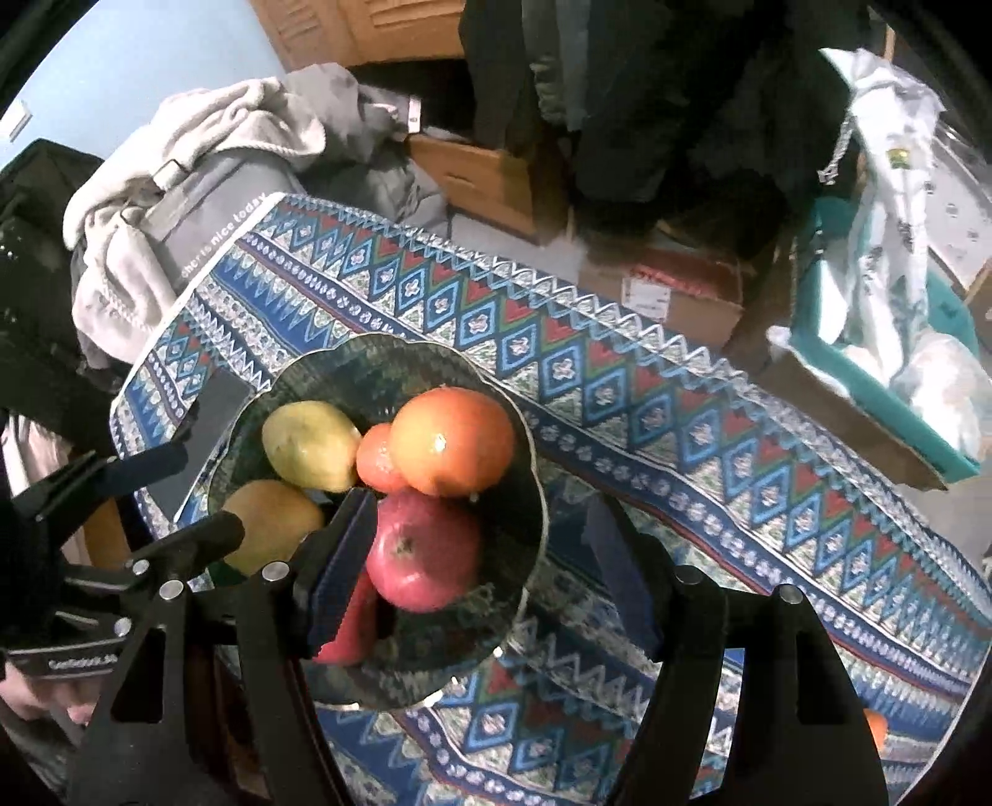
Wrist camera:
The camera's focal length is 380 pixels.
Estimate the width of the large orange at column 449, row 438: is it below 11 centimeters? (Y/N) Answer: Y
How far should the bowl at column 373, row 373 move left/right, up/down and forward/back, in the camera's frame, to reach where the large orange at column 449, row 438 is? Answer: 6.4 centimeters to the right / 3.8 centimeters down / 9.3 centimeters back
